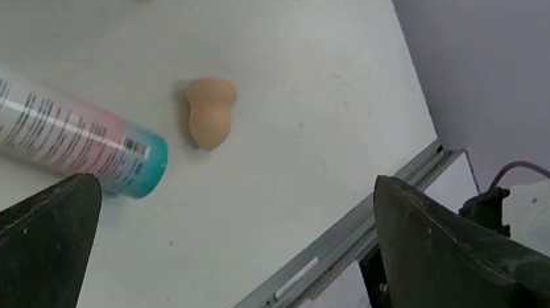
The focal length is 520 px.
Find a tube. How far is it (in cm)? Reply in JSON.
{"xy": [37, 131], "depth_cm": 27.2}
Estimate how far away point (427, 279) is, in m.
0.101
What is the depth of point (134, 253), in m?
0.346
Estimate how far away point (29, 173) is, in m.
0.305
